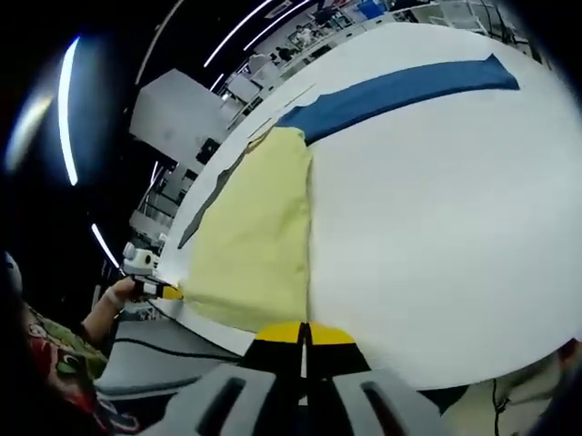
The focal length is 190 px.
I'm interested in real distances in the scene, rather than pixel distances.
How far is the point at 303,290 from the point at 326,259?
29 mm

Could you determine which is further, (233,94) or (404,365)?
(233,94)

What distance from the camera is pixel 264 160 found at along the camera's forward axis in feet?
1.039

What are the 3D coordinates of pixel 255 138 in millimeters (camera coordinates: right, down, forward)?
(-129, -265, 483)

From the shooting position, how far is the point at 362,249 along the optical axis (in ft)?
0.392

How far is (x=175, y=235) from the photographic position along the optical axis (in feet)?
2.917

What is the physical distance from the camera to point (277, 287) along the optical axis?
15.4 cm

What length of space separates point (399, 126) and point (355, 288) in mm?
145

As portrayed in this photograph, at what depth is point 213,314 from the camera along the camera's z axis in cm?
21.7

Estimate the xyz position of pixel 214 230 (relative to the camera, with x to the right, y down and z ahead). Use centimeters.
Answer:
(-16.3, -0.4, 33.1)

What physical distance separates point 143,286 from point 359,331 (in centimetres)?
43.8

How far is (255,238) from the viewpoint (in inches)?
8.35

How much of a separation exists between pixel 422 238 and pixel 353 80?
12.46 inches

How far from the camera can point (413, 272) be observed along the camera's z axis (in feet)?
0.294

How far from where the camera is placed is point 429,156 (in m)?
0.107

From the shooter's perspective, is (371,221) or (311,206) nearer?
(371,221)

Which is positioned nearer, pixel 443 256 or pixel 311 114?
pixel 443 256

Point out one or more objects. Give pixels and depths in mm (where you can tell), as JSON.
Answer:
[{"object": "grey band", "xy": [202, 213]}, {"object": "blue band", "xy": [400, 91]}, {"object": "garment", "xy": [250, 245], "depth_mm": 213}]
